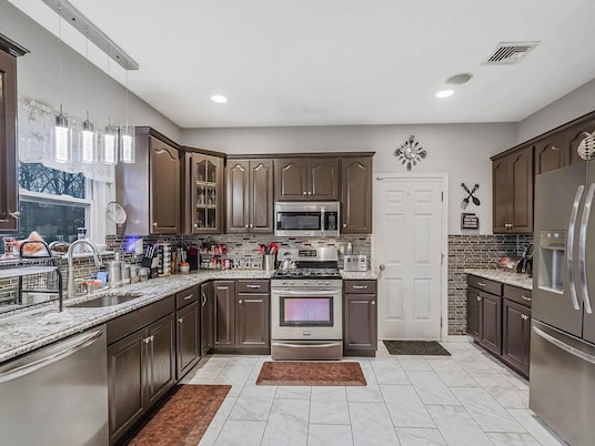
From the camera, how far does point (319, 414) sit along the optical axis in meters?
2.29

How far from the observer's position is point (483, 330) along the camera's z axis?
3.33m

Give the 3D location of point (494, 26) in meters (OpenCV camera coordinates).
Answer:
(1.32, -1.32, 1.99)

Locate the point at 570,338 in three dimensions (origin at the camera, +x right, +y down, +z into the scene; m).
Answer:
(1.74, 0.74, 1.84)

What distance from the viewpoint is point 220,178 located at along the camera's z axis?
12.5 ft

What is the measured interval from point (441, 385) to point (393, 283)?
1360mm

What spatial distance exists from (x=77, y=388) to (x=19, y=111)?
175cm

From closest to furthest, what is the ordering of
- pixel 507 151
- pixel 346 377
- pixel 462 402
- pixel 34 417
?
pixel 34 417, pixel 462 402, pixel 346 377, pixel 507 151

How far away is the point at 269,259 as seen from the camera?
385 cm

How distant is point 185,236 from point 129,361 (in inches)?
87.9

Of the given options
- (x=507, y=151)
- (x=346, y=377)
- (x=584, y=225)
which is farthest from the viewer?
(x=507, y=151)

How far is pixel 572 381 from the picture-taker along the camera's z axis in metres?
1.81

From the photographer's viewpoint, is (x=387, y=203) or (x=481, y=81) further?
(x=387, y=203)

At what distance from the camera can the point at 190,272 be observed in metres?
3.74

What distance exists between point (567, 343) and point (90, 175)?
3.79 metres

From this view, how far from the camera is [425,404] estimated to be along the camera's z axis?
2.39 metres

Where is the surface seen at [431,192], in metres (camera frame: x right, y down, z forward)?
(1.73, -0.39, 3.82)

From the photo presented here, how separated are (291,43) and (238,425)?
2.81m

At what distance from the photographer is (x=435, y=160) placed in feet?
12.6

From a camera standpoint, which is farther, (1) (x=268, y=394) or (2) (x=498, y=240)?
(2) (x=498, y=240)

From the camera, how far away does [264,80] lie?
2792mm

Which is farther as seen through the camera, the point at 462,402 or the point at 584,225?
the point at 462,402

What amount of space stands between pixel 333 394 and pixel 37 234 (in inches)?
101
